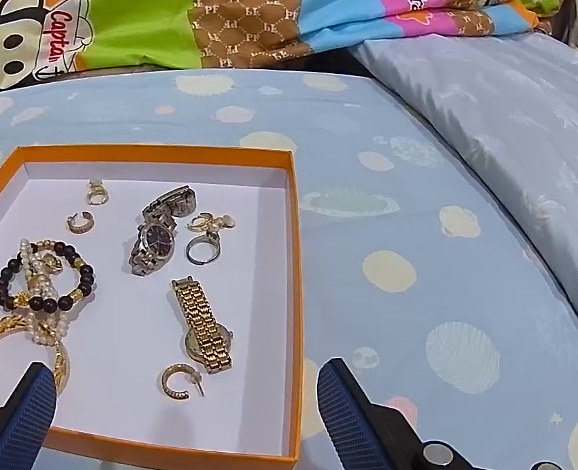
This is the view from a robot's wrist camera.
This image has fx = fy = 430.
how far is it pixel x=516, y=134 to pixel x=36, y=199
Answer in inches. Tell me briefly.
17.0 inches or so.
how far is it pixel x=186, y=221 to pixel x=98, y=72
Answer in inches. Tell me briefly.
12.5 inches or so.
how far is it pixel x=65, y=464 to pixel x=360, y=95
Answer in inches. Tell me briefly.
17.6 inches or so.
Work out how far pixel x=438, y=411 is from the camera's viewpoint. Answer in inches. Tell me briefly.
Pixel x=438, y=411 sits about 7.7 inches away.
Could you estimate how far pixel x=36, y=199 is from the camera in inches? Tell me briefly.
The camera is 10.8 inches from pixel x=36, y=199.
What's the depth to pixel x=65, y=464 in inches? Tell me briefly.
Looks like 5.9 inches.
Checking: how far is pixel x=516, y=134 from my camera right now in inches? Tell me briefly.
Its depth is about 14.8 inches.
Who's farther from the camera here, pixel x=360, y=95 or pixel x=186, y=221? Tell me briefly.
Probably pixel x=360, y=95.
